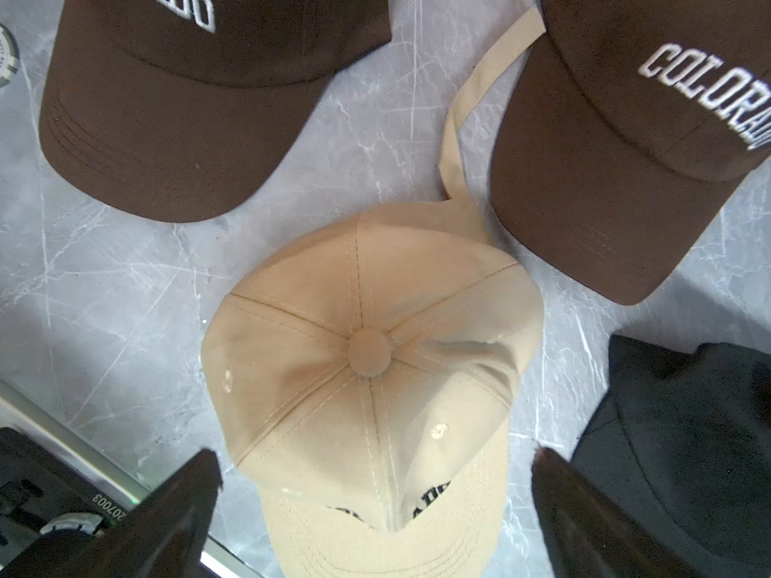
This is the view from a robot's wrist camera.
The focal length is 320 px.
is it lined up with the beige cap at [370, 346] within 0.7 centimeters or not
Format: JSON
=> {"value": false}
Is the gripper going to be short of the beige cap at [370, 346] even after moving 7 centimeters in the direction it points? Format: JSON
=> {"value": false}
